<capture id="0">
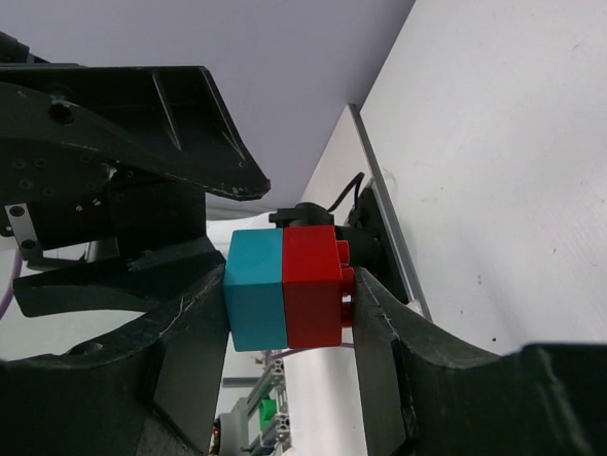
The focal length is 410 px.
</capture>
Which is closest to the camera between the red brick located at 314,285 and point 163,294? the red brick located at 314,285
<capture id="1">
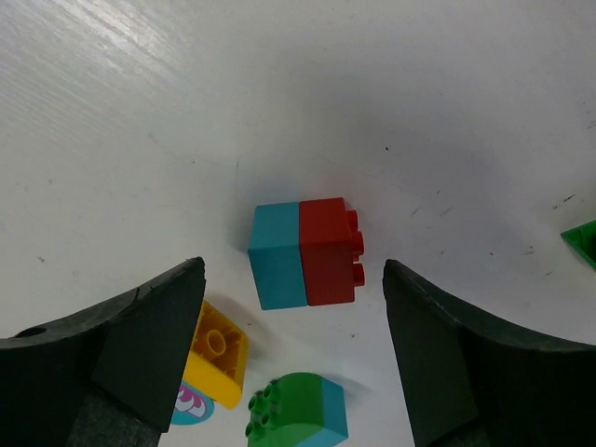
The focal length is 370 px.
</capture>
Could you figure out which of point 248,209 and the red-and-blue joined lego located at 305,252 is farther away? point 248,209
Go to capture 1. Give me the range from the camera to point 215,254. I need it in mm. 173 mm
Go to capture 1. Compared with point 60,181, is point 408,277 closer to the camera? yes
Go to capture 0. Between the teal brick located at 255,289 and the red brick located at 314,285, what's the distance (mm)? 19 mm
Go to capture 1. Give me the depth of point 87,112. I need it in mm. 135 mm
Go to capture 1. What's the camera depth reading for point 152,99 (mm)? 133 mm
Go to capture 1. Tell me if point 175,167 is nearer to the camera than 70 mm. no
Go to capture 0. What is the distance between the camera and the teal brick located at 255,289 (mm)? 128 mm
